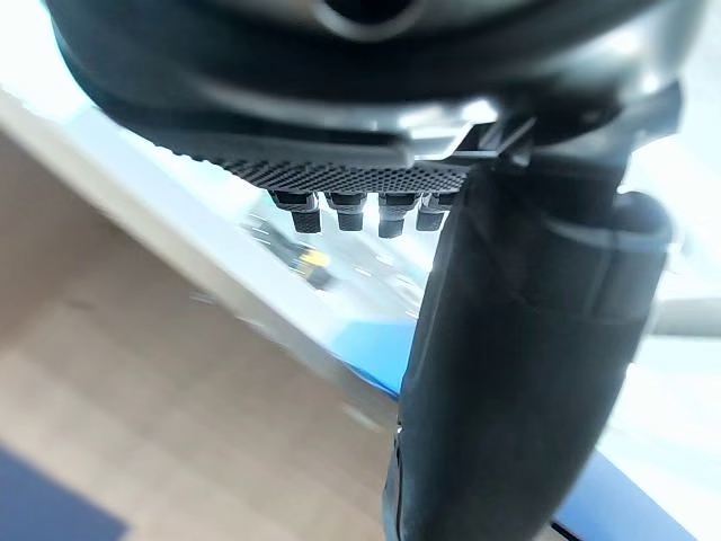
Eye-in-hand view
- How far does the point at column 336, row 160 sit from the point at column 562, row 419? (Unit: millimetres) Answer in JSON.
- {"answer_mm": 63}
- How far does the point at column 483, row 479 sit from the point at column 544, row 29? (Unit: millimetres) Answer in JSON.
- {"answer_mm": 79}
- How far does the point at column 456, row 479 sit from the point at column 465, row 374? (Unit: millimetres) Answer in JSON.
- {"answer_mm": 26}
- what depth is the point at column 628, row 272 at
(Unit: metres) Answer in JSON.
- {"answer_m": 0.052}
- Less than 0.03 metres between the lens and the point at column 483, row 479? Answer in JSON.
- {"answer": false}
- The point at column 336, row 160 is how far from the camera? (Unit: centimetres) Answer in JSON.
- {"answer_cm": 6.0}
